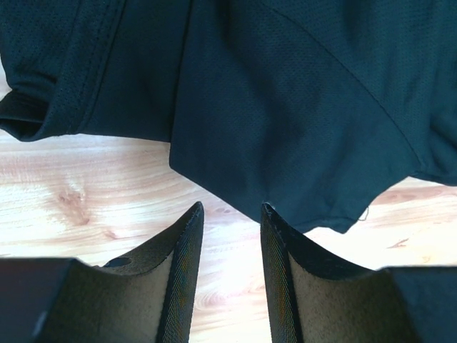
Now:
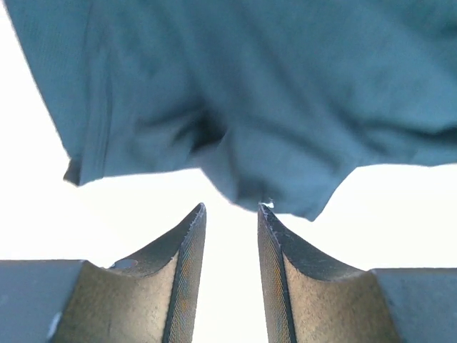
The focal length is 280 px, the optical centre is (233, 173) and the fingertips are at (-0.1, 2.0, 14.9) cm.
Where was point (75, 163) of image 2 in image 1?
[30, 100]
